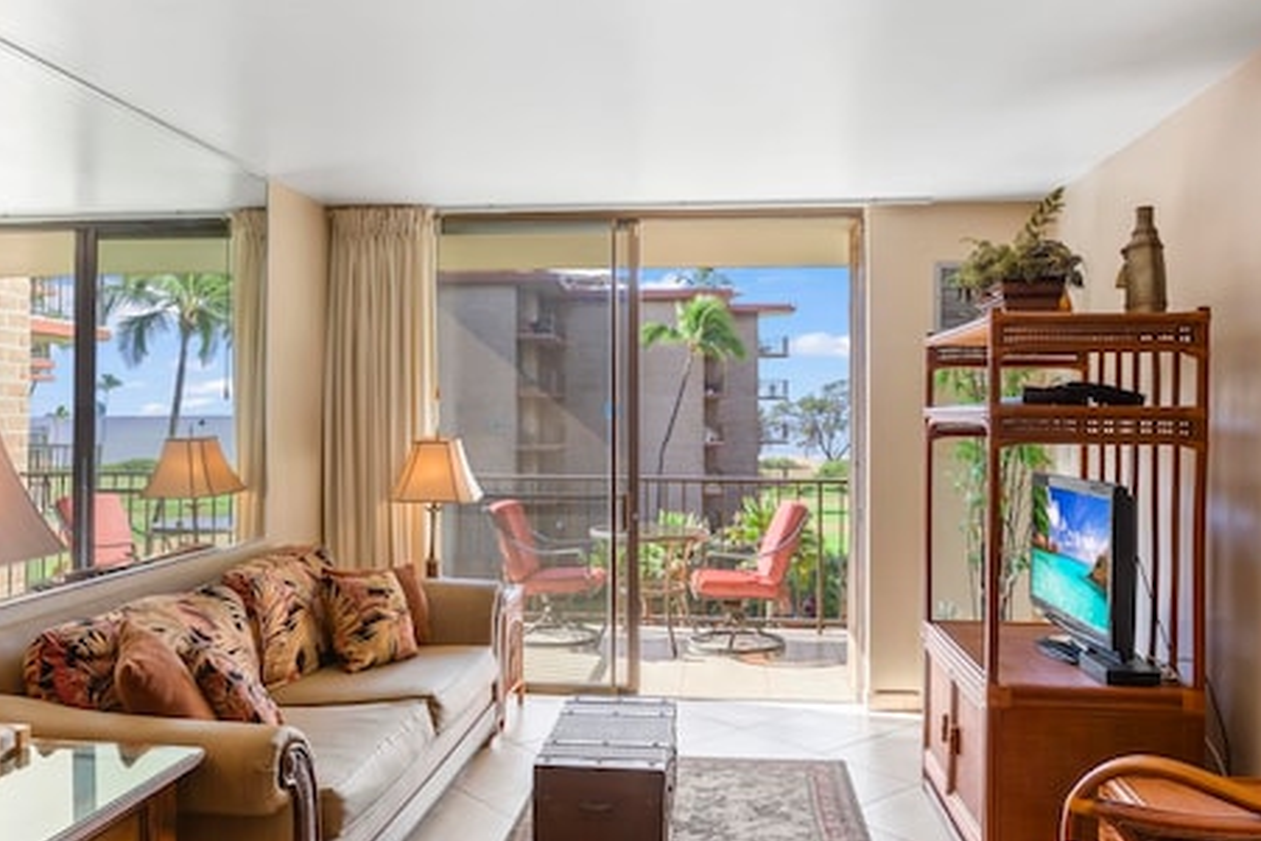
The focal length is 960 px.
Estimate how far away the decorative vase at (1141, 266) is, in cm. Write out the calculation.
Edge pixels: (1137, 206), (1143, 313)
Actual size ≈ 32.1 cm
Size in pixels = √((1143 - 1137)² + (313 - 206)²) = 107 px
Distance = focal length · actual size / size in pixels = 960 · 32.1 / 107 = 288.0 cm
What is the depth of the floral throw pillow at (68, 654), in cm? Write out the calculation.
Edge pixels: (24, 660), (116, 660)
Actual size ≈ 23.8 cm
Size in pixels = 116 - 24 = 92 px
Distance = focal length · actual size / size in pixels = 960 · 23.8 / 92 = 248.3 cm
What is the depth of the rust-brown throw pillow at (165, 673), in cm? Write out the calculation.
Edge pixels: (131, 618), (131, 713)
Actual size ≈ 23.8 cm
Size in pixels = 713 - 618 = 95 px
Distance = focal length · actual size / size in pixels = 960 · 23.8 / 95 = 240.5 cm
